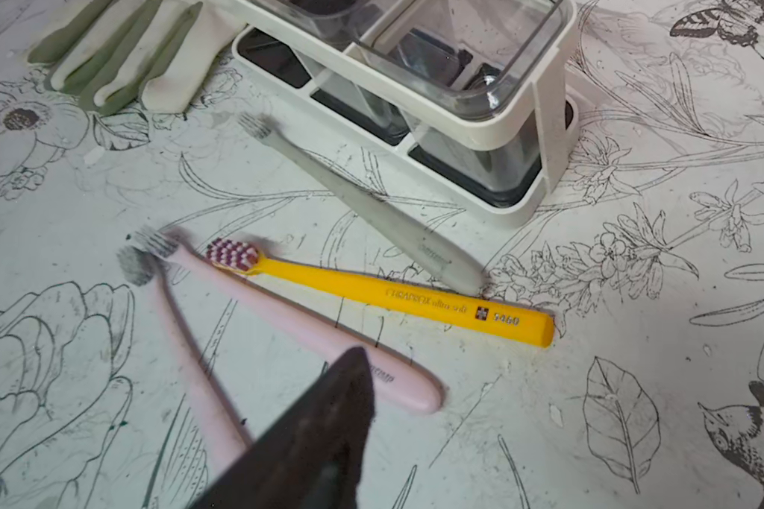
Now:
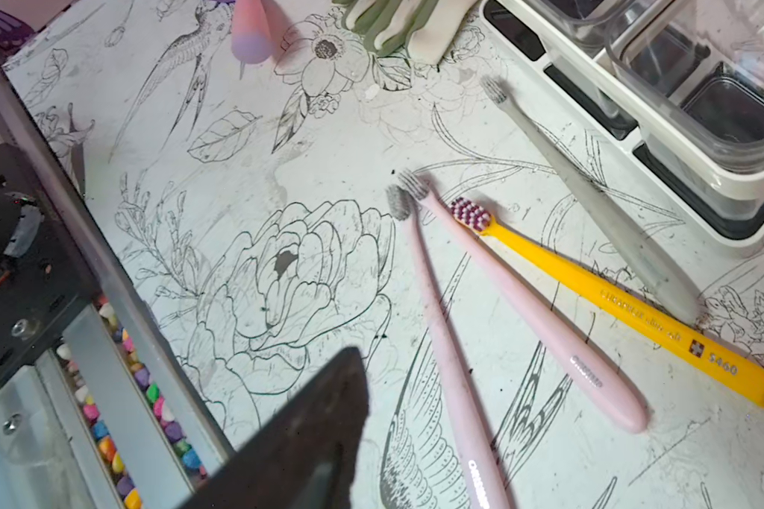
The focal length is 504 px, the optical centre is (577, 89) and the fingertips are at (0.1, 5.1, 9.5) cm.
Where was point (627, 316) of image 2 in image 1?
[415, 307]
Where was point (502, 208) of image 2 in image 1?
[273, 242]
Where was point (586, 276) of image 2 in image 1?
[370, 283]
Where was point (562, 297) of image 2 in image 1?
[347, 311]
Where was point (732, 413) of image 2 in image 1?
[520, 362]
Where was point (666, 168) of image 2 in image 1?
[441, 161]
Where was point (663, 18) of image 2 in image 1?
[411, 13]
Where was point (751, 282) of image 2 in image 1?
[528, 245]
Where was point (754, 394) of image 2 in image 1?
[537, 337]
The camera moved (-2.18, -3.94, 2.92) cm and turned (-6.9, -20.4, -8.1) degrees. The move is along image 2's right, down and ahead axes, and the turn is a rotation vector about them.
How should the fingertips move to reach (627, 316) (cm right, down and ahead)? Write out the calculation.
Match in image 1: (415, 307)
Lens distortion: small
With the camera's turn undone = (415, 307) rotated by (6.9, 20.4, 8.1) degrees = (580, 218)
Shift in y = 218 − 316 = -98 px
Pixels from centre = 218 − 89 = 129 px
Depth = (focal length × move down − pixels from centre × move ahead) ÷ shift = (504 × (-3.94) − 129 × 2.92) ÷ (-98) = (-1985.76 − 376.68) ÷ (-98) = -2362.44 ÷ (-98) = 24.1 cm
Right of the camera ≈ 2.4 cm
Down from the camera ≈ 10.2 cm
Offset = (right, down, depth) − fingertips = (2.4, 10.2, 24.1) − (0.1, 5.1, 9.5) = (2.3, 5.1, 14.6) cm
Between the fingers? no
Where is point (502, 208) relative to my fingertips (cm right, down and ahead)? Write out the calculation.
Match in image 1: (273, 242)
Lens distortion: small
With the camera's turn undone = (273, 242) rotated by (6.9, 20.4, 8.1) degrees = (474, 136)
Shift in y = 136 − 208 = -72 px
Pixels from centre = 136 − 89 = 47 px
Depth = (focal length × move down − pixels from centre × move ahead) ÷ shift = (504 × (-3.94) − 47 × 2.92) ÷ (-72) = (-1985.76 − 137.24) ÷ (-72) = -2123 ÷ (-72) = 29.5 cm
Right of the camera ≈ -4.4 cm
Down from the camera ≈ 6.5 cm
Offset = (right, down, depth) − fingertips = (-4.4, 6.5, 29.5) − (0.1, 5.1, 9.5) = (-4.5, 1.4, 20.0) cm
Between the fingers? no
